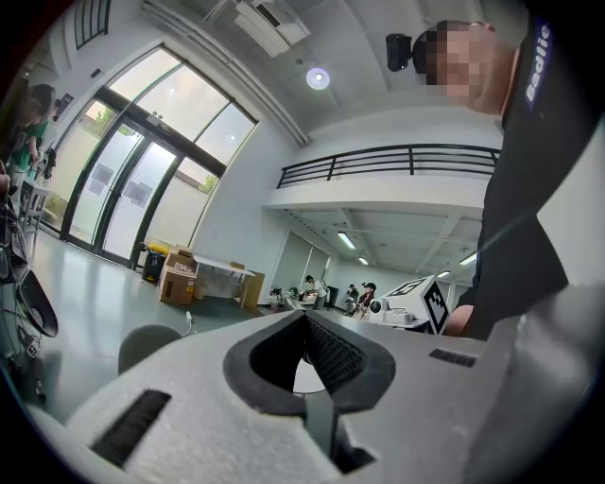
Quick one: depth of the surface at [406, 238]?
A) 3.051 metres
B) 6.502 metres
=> A
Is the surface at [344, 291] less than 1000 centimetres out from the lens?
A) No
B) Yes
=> B
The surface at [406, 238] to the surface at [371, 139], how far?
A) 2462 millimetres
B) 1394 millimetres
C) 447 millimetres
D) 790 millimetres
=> A
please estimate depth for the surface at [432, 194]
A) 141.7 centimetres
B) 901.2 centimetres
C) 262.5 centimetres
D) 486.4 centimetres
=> A
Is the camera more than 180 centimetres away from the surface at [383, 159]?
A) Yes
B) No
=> A
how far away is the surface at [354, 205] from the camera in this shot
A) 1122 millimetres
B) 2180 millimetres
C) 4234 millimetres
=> B
